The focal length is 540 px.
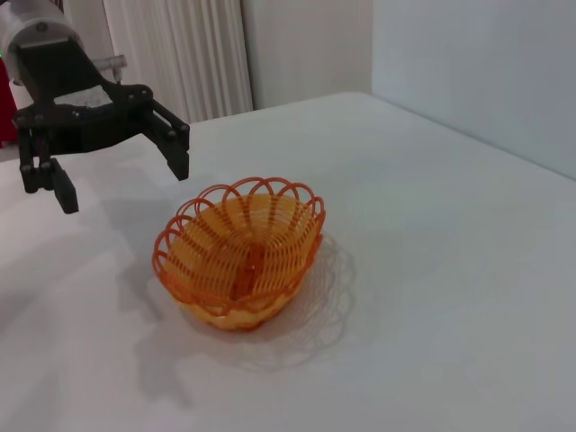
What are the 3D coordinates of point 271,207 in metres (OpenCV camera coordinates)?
(-0.019, -0.008, 0.475)

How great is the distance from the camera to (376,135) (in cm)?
72.2

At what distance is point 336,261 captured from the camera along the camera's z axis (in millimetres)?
462

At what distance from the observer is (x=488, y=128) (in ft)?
2.180

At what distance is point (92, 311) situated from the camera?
42.8cm

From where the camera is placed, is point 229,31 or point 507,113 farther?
point 229,31

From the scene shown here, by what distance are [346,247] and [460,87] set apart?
32.9 cm

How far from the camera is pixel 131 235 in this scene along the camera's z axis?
53.2cm

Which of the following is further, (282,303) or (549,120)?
(549,120)

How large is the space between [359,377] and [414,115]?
0.520 metres

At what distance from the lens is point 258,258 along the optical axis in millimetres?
461

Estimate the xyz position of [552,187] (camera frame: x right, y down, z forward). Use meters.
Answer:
(0.259, -0.029, 0.552)

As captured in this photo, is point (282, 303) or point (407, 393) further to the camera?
point (282, 303)

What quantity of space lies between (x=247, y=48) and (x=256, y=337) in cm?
209.7

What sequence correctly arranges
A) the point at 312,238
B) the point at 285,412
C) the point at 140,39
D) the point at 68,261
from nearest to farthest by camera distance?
the point at 285,412, the point at 312,238, the point at 68,261, the point at 140,39

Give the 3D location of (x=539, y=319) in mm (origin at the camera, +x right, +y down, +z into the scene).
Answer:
(170, 70, 379)

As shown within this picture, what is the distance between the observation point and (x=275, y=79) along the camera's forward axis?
208.0cm

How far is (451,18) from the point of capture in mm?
681

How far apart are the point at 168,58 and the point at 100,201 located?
1.635 m

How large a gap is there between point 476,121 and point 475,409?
0.447 m

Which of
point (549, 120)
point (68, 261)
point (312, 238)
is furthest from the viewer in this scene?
point (549, 120)

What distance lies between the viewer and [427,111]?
0.768 meters

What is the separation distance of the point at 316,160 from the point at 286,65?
1362 mm
